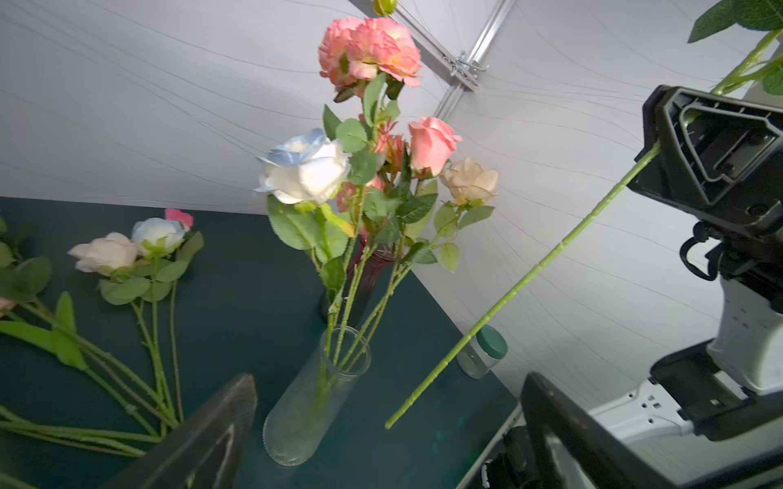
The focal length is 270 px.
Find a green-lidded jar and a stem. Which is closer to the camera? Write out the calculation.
Green-lidded jar: pixel (485, 350), depth ≈ 66.3 cm
Stem: pixel (96, 377), depth ≈ 34.7 cm
Compare the depths: 34.7 < 66.3
Closer: stem
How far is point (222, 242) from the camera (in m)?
0.618
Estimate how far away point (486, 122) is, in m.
0.846
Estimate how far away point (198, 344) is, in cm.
43.8
